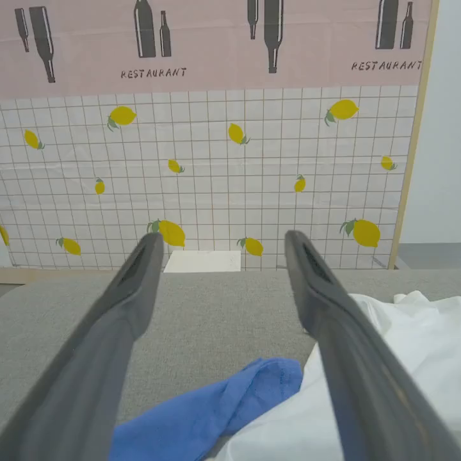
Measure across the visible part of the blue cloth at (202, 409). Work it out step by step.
Real size ~ 3.6 cm
Edge pixels: (194, 391), (216, 439)
Apparent size = sqrt((216 - 194)**2 + (439 - 391)**2) = 53 px
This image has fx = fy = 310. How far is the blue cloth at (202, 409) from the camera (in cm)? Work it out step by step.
Depth = focal length * real size / apparent size = 310 * 3.6 / 53 = 21.1 cm
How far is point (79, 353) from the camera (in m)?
0.064
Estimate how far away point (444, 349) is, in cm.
28.7
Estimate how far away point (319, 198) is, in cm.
89.3
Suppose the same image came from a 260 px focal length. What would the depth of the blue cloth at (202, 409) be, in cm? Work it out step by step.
Depth = focal length * real size / apparent size = 260 * 3.6 / 53 = 17.7 cm
